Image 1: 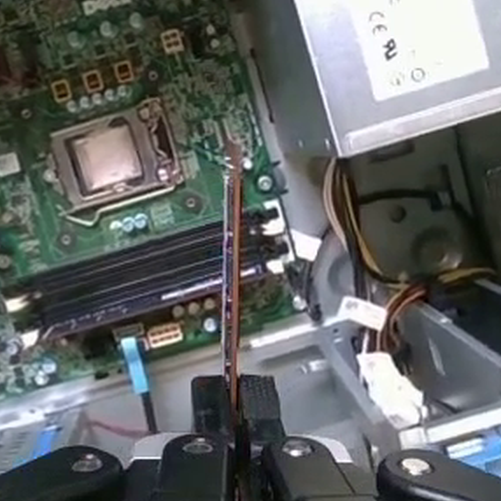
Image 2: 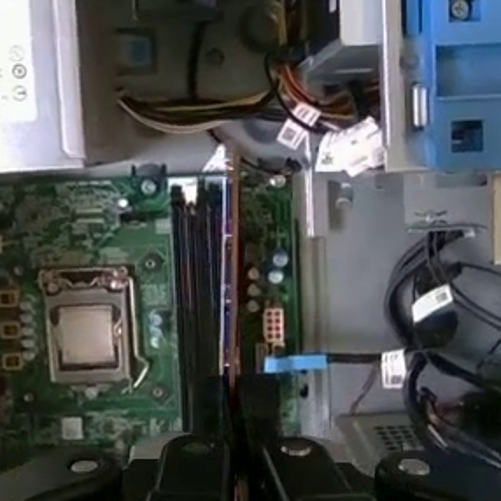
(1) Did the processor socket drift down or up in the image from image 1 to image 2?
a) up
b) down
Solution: b
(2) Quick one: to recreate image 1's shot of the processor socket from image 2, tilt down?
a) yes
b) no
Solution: a
